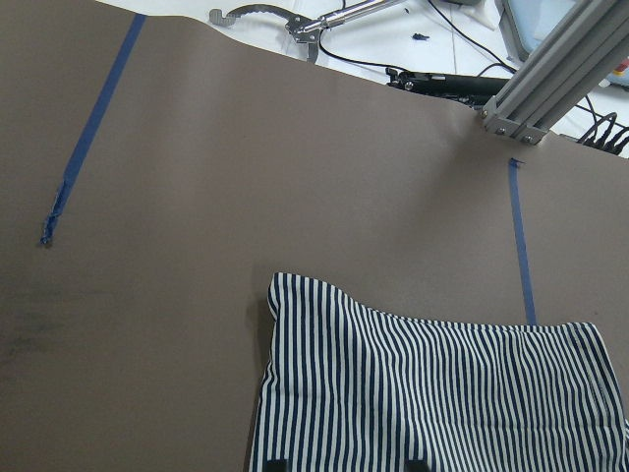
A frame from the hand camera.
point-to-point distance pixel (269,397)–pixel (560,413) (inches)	9
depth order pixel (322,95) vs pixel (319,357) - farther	pixel (322,95)
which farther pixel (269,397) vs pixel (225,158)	pixel (225,158)
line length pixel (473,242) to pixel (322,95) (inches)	8
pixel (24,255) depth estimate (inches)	12
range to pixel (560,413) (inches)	15
